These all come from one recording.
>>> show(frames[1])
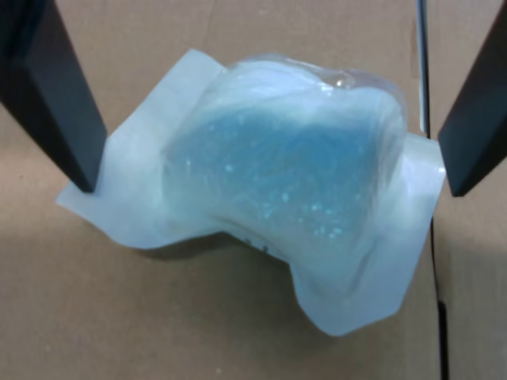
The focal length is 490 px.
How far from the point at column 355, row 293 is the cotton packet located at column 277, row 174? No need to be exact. I get 38 mm.
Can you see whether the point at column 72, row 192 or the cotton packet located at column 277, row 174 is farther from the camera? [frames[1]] The more distant is the point at column 72, row 192.
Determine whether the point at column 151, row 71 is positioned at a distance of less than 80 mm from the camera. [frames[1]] Nope
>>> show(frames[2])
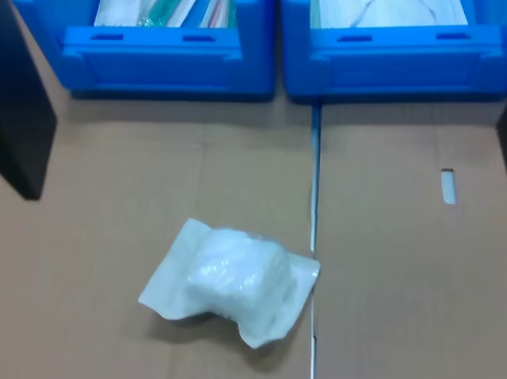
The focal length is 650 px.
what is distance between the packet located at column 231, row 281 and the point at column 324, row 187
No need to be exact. Roughly 108 mm.
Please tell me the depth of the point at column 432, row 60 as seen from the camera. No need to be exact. Somewhere near 407 mm.
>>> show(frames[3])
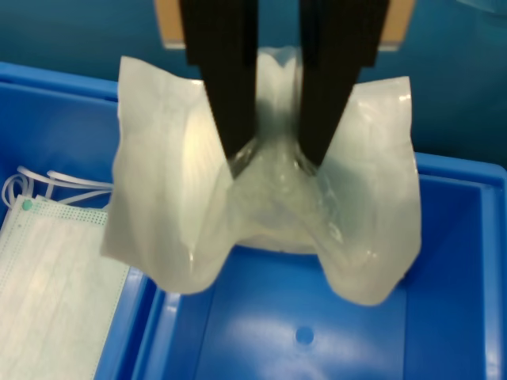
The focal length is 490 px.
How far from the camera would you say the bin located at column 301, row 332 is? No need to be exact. Close to 322 mm.
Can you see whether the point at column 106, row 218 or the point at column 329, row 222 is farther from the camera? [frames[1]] The point at column 106, row 218 sits farther back.
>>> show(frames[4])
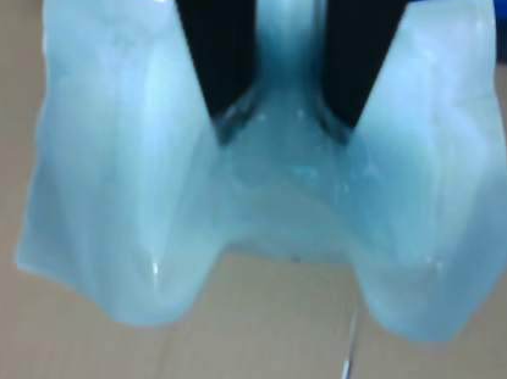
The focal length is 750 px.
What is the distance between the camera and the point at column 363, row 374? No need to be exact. Its depth is about 314 mm.
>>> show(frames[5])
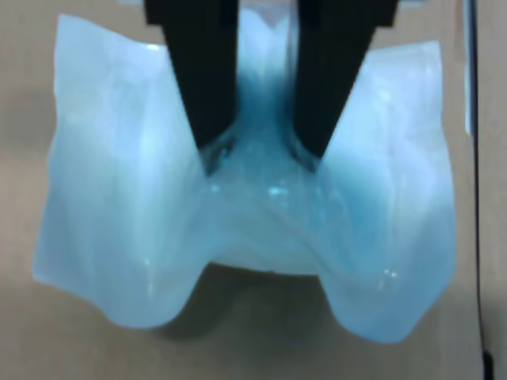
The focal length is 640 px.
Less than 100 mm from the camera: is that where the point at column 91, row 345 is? Nope
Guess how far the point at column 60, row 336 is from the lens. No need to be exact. The camera is 135 mm from the point at column 60, row 336.
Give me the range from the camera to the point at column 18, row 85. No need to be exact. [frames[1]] 84 mm or so.
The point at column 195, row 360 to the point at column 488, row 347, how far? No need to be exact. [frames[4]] They're about 122 mm apart.
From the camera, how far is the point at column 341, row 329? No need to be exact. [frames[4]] 320 mm or so.
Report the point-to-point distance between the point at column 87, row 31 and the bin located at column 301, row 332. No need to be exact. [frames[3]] Around 246 mm, point to point.
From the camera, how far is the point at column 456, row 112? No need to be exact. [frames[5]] I'd estimate 166 mm.
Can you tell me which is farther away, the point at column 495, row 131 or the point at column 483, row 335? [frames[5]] That's the point at column 495, row 131.
